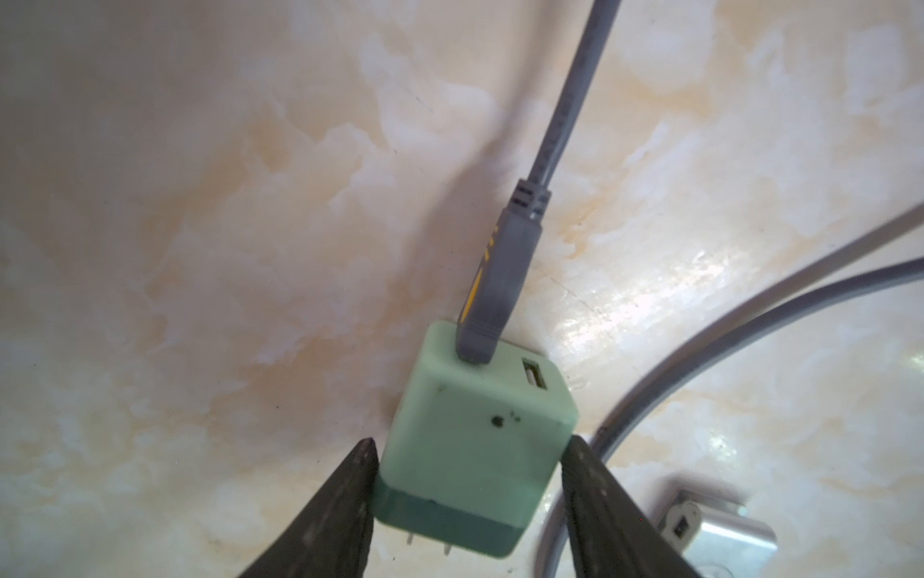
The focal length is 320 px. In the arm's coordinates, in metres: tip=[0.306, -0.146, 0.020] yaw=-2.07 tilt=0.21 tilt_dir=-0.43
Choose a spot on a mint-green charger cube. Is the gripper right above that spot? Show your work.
Mint-green charger cube: at (480, 415)
Going straight down, the gripper lands at: (466, 460)
Gap right in the picture ≈ 0.004 m
Gap up in the picture ≈ 0.027 m
Picture right, in the arm's axes = (cos(yaw), sin(yaw)) = (cos(-2.07), sin(-2.07)) = (-0.479, -0.878)
Picture up, in the arm's axes = (-sin(yaw), cos(yaw)) = (0.878, -0.479)
Move = gap right · picture right + gap up · picture up = 0.004 · (-0.479, -0.878) + 0.027 · (0.878, -0.479) = (0.022, -0.016) m
Goal = tip + move = (0.306, -0.146) + (0.022, -0.016) = (0.328, -0.162) m
Length of the move = √(0.022² + (-0.016)²) = 0.027 m
Lined up (within 0.02 m)? 0.027 ≥ 0.02, so no
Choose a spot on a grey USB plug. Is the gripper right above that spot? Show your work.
Grey USB plug: at (495, 280)
Going straight down, the gripper lands at: (466, 460)
Gap right in the picture ≈ 0.007 m
Gap up in the picture ≈ 0.055 m
Picture right, in the arm's axes = (cos(yaw), sin(yaw)) = (cos(-2.07), sin(-2.07)) = (-0.479, -0.878)
Picture up, in the arm's axes = (-sin(yaw), cos(yaw)) = (0.878, -0.479)
Move = gap right · picture right + gap up · picture up = 0.007 · (-0.479, -0.878) + 0.055 · (0.878, -0.479) = (0.045, -0.032) m
Goal = tip + move = (0.306, -0.146) + (0.045, -0.032) = (0.351, -0.178) m
Length of the move = √(0.045² + (-0.032)²) = 0.055 m
Lined up (within 0.02 m)? 0.055 ≥ 0.02, so no
